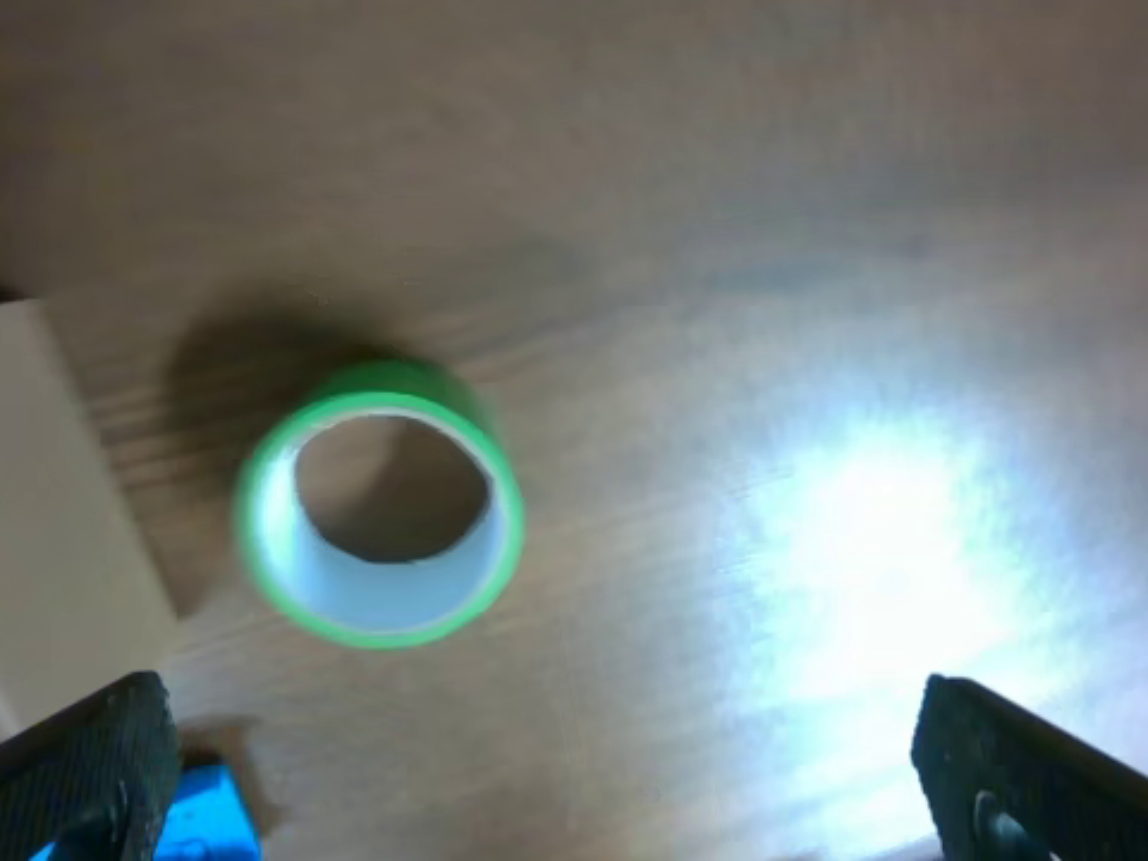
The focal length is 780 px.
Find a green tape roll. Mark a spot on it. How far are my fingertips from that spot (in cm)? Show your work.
Where the fingertips would meet: at (551, 713), depth: about 9.5 cm
Green tape roll: at (376, 606), depth: about 28.0 cm
Forward = object depth - fingertip depth = 28.0 - 9.5 = 18.5 cm
Right of the fingertips: about -6.3 cm
Down from the fingertips: about 3.0 cm
Straight-line distance = sqrt(forward^2 + right^2 + down^2) = sqrt(18.5^2 + (-6.3)^2 + 3.0^2) = 19.8 cm
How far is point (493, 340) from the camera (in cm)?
29.1
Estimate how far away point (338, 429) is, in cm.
29.3
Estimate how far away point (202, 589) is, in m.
0.304
